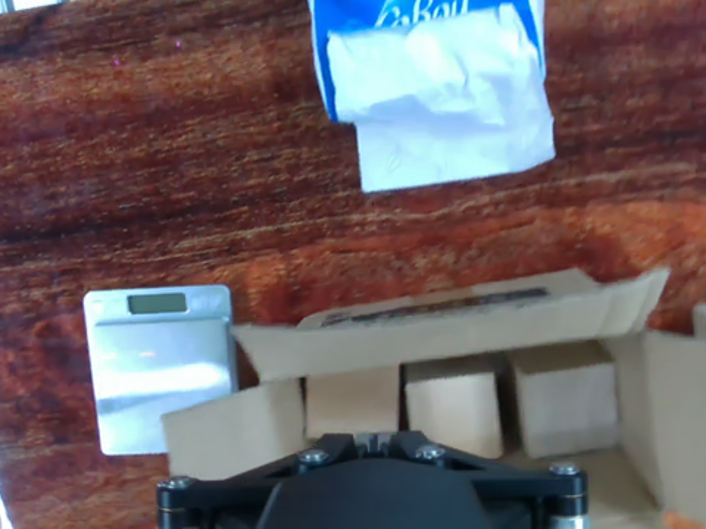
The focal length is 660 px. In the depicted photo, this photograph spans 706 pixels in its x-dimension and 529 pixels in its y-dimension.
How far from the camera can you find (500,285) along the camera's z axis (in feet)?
1.574

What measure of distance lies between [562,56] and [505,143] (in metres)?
0.071

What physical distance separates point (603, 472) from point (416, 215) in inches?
8.34

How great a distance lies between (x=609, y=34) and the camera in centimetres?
45.5

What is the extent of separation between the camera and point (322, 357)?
1.111 ft

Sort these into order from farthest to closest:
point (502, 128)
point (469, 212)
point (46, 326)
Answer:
point (46, 326) → point (469, 212) → point (502, 128)

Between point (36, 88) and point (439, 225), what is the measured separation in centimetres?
30.2

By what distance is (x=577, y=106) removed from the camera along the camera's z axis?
46.4 centimetres

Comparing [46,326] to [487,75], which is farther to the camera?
[46,326]

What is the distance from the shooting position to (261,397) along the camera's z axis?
0.355 m

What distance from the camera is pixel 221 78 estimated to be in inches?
18.66

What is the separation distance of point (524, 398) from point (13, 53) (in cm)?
42.5

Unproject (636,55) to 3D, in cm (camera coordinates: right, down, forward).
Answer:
(19.5, -14.5, 45.6)

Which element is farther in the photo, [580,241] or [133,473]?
[133,473]

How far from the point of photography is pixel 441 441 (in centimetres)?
44.4

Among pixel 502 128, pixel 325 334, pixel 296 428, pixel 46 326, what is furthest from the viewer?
pixel 46 326

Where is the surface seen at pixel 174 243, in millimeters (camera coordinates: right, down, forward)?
(-131, -16, 496)

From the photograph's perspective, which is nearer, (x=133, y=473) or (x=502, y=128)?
(x=502, y=128)

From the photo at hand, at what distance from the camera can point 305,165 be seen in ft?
1.578

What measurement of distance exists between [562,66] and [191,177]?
0.273m

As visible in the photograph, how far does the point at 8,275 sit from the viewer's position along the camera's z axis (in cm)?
50.6

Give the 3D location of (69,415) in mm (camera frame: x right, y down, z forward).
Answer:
(-218, 117, 522)

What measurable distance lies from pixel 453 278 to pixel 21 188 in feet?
1.057
